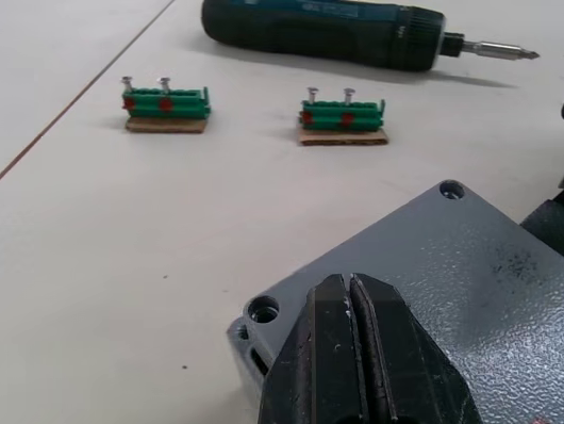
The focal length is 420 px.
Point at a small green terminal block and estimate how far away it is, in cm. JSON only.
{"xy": [329, 116], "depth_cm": 23.7}
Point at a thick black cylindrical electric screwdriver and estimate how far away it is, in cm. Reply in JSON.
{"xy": [404, 37], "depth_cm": 27.6}
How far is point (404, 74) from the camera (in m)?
0.29
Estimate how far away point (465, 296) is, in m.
0.11
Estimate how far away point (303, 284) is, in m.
0.11
